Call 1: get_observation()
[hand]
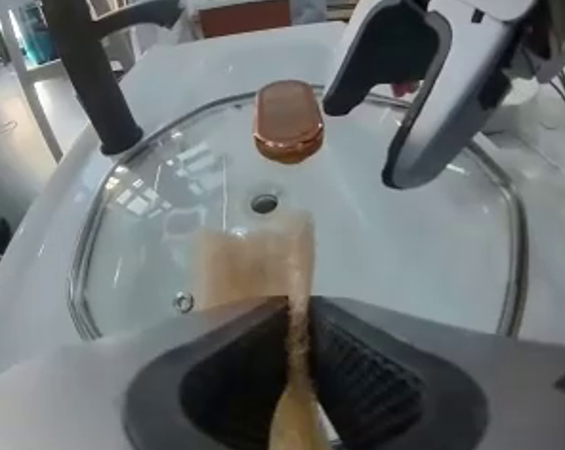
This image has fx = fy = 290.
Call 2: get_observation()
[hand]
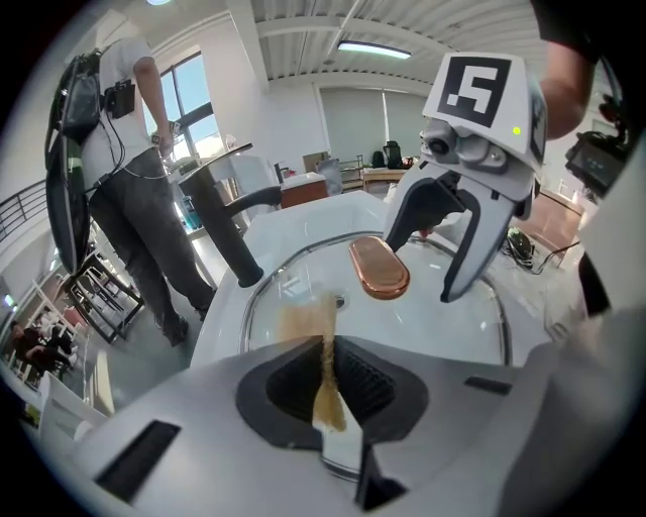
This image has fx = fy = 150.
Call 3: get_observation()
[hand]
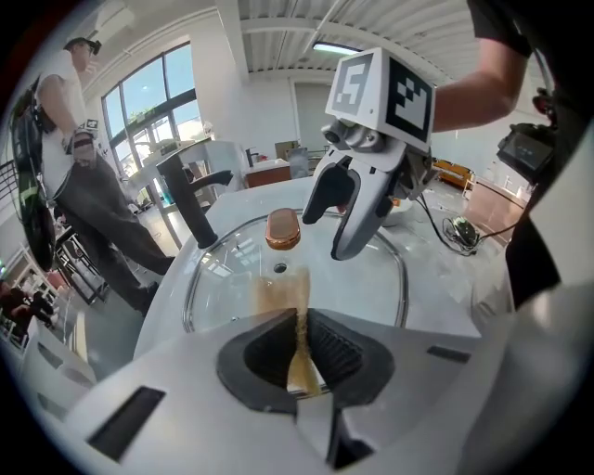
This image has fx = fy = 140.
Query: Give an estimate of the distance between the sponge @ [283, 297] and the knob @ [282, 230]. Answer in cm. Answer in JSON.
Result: {"value_cm": 6.4}
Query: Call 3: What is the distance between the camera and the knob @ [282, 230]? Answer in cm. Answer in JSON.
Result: {"value_cm": 13.9}
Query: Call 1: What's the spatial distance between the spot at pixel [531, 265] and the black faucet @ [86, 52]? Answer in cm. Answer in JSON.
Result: {"value_cm": 36.0}
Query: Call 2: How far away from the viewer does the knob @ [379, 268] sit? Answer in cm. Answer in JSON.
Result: {"value_cm": 11.0}
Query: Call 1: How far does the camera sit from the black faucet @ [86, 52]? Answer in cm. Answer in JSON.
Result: {"value_cm": 18.5}
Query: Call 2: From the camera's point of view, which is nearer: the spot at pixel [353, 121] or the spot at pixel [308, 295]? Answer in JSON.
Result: {"value": "spot at pixel [308, 295]"}
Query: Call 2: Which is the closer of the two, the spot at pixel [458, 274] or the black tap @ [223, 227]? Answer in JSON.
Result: {"value": "spot at pixel [458, 274]"}
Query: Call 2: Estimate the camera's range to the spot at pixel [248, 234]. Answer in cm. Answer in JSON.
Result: {"value_cm": 39.3}
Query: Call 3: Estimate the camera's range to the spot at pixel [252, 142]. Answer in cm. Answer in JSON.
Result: {"value_cm": 305.1}
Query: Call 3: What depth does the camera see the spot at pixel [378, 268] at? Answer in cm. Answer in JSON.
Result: {"value_cm": 17.3}
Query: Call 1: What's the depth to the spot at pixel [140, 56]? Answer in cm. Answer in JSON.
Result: {"value_cm": 67.9}
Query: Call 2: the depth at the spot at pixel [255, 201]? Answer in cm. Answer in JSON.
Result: {"value_cm": 18.5}
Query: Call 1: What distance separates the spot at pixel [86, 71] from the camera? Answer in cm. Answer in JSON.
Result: {"value_cm": 19.5}
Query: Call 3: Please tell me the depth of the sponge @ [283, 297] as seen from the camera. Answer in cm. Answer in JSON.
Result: {"value_cm": 11.2}
